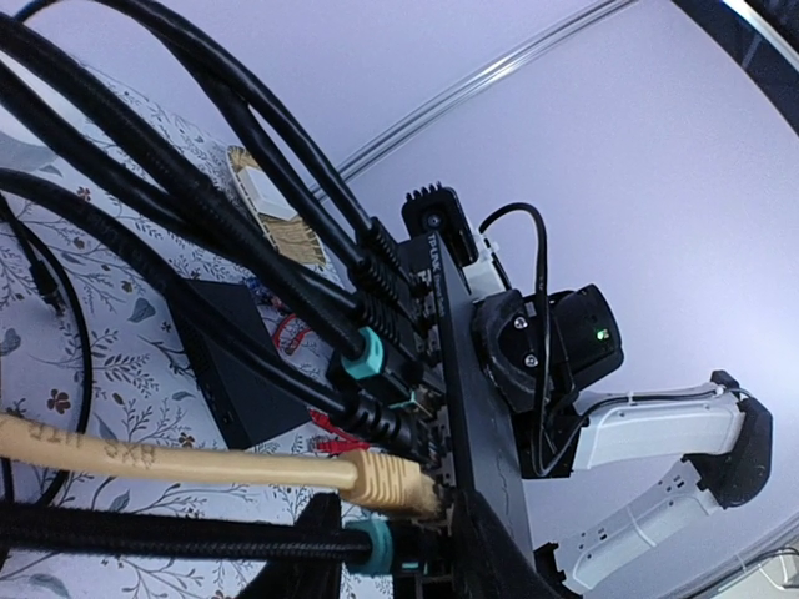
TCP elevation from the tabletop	0.209 metres
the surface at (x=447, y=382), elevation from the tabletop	0.227 metres
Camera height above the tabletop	0.260 metres
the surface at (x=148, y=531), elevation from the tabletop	0.205 metres
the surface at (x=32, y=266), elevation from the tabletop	0.000 metres
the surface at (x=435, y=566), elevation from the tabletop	0.213 metres
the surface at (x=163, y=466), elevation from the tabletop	0.205 metres
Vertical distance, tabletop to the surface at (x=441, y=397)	0.224 metres
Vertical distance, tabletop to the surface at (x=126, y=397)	0.000 metres
